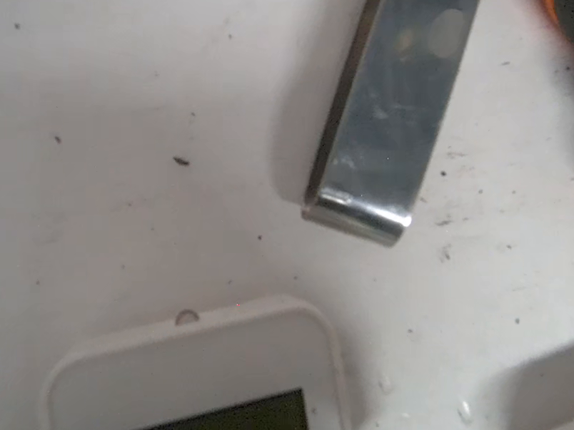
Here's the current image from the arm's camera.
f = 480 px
- 3D dist pixel <140, 18> to pixel <254, 413>: 8 centimetres
- further back: pixel <482, 292> or pixel <359, 103>: Pixel <482, 292>
- more remote of pixel <254, 413> and pixel <473, 125>: Pixel <473, 125>
- pixel <140, 18> depth value: 10 centimetres
